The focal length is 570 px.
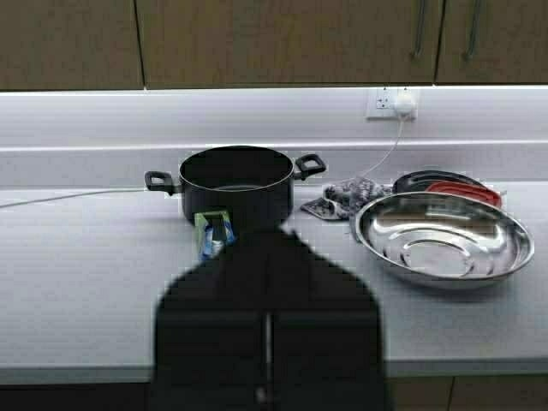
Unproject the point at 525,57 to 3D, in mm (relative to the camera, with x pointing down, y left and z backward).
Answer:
(-225, -343, -771)

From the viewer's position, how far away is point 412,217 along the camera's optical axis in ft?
3.300

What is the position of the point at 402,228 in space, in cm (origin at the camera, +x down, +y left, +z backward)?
(1.1, -22.6, -99.8)

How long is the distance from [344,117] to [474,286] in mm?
471

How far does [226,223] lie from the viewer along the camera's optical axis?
0.927 meters

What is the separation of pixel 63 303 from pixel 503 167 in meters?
0.899

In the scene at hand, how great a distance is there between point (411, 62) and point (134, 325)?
53.0 centimetres

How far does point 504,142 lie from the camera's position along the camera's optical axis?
116.2cm

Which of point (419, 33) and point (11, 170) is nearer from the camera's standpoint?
point (419, 33)

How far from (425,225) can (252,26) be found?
475mm

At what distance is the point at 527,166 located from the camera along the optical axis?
3.895 ft

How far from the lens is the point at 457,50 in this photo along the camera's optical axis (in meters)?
0.766

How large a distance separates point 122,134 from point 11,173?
252 mm

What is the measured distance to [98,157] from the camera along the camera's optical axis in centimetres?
115.7

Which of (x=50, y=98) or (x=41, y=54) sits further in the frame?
(x=50, y=98)

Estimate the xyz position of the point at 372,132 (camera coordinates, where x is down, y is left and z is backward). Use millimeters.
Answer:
(-184, -201, -1158)

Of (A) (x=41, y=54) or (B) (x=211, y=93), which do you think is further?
(B) (x=211, y=93)

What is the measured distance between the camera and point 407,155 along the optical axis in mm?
1169

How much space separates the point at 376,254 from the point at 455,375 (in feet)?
0.691

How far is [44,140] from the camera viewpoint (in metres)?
1.151

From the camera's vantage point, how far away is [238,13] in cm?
73.6
